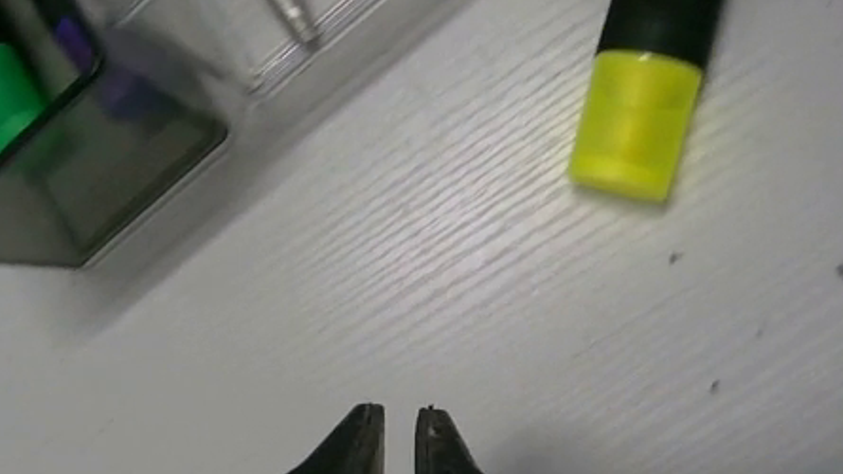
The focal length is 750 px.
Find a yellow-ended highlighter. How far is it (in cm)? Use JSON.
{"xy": [660, 29], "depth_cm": 17.9}
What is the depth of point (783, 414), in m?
0.19
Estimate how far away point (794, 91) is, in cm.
18.5
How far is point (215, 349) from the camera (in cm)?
22.9
